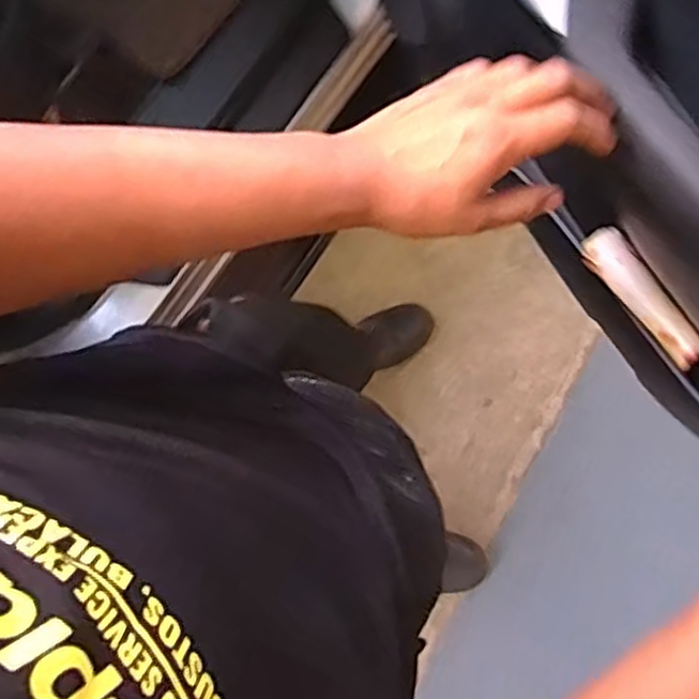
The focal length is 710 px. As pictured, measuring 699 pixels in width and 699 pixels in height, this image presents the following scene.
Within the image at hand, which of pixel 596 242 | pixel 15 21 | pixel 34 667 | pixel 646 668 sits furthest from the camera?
pixel 15 21

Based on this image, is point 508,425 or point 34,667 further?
point 508,425

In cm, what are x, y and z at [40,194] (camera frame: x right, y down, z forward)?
(-12.5, -6.7, 32.1)

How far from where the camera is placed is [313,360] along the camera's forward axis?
4.271 ft

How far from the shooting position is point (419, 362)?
4.871ft

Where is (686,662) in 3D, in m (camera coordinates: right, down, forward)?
(0.169, 0.155, 0.339)

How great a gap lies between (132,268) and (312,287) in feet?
3.848

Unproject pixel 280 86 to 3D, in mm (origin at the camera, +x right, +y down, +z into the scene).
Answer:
(-94, -400, 1082)

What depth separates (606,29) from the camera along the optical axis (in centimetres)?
48.7

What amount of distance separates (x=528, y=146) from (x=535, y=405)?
1109 mm

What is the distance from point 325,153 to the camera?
0.385 meters

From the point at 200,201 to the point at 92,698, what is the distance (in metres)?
0.239

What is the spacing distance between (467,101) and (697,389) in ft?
1.379

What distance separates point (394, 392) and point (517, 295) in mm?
327

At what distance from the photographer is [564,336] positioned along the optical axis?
1431 millimetres

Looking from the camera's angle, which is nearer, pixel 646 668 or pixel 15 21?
pixel 646 668

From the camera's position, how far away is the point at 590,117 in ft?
1.271

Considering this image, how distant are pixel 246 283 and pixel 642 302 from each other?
0.704 metres

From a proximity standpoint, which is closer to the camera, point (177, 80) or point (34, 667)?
point (34, 667)

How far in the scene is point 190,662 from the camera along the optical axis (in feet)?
0.675

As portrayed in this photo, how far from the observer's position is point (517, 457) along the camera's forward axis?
1413mm

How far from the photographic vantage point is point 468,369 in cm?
147.4

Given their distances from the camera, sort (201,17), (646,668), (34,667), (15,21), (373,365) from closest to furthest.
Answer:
(34,667), (646,668), (15,21), (201,17), (373,365)
